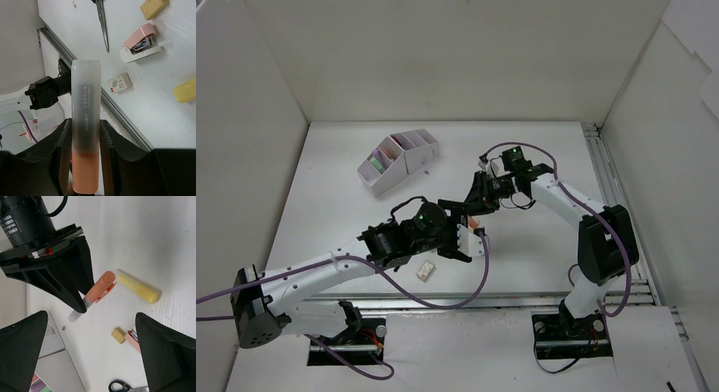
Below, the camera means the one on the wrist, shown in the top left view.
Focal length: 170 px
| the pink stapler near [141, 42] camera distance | 24.6 centimetres. |
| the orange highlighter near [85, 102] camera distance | 13.2 centimetres. |
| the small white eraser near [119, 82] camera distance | 33.2 centimetres. |
